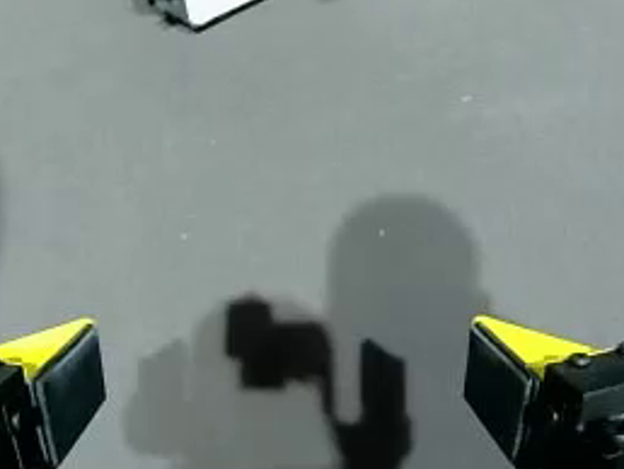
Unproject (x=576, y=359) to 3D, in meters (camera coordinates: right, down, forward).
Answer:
(0.045, 0.023, 0.078)

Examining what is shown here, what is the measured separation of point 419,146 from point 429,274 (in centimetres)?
6.7

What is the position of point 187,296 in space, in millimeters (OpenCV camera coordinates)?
(-62, 32, 251)

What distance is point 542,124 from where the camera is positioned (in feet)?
0.859

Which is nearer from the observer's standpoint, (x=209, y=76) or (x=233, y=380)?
(x=233, y=380)

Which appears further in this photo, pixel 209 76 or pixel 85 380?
pixel 209 76

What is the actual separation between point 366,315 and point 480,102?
129mm

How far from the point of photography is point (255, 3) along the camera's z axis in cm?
27.5

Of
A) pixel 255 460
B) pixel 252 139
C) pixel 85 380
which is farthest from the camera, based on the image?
pixel 252 139

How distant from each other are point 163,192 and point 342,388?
135 millimetres

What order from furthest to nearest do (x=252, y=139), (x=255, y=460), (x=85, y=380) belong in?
(x=252, y=139) → (x=255, y=460) → (x=85, y=380)

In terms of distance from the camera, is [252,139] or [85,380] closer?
[85,380]

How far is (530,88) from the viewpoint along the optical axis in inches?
10.43

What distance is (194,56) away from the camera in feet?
0.886

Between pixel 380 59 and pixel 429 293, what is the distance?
128mm

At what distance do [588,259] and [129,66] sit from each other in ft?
0.917

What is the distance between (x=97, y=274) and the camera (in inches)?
9.95

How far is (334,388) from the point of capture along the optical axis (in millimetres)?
244

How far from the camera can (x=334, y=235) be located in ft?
0.837

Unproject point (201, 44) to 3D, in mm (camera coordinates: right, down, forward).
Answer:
(-62, -106, 271)

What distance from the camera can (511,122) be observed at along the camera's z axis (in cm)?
26.2

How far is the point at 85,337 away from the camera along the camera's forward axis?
10.5 cm

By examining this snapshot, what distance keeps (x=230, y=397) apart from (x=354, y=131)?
0.149 meters
